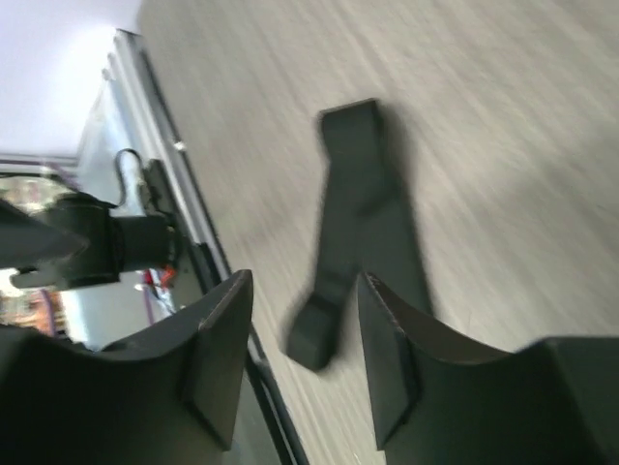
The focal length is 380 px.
- the point at (545, 304) vs the point at (308, 439) nearer: the point at (545, 304)
- depth excess of the point at (173, 179) over the point at (191, 420): 35.1 cm
- depth of the point at (274, 118): 31.5 cm
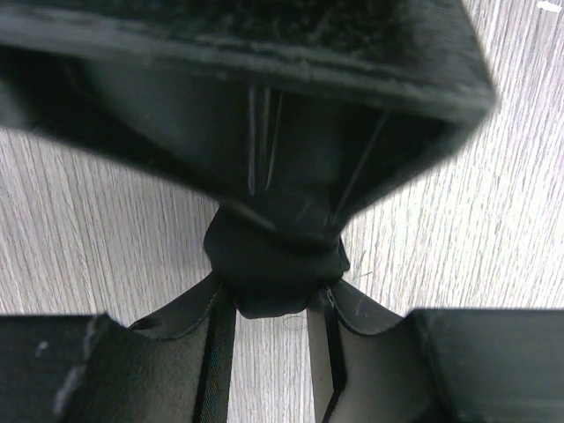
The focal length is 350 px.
- the point at (499, 301) vs the point at (486, 395) nearer: the point at (486, 395)
- depth of the point at (251, 348): 17.4 cm
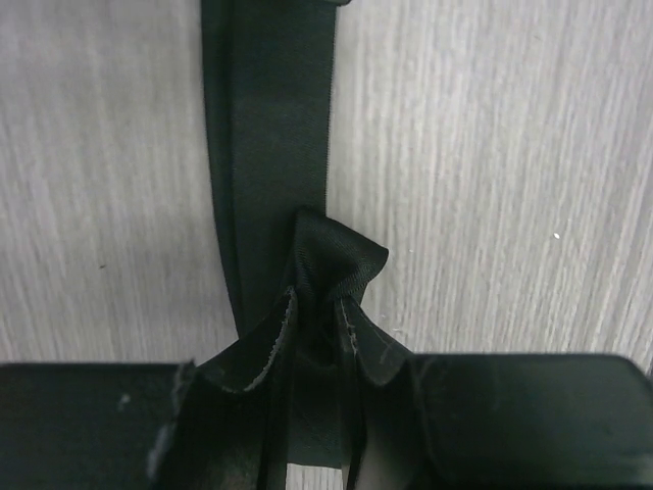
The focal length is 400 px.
- the point at (631, 224) vs the point at (482, 21) nearer: the point at (482, 21)
- depth of the point at (295, 156): 14.1 cm
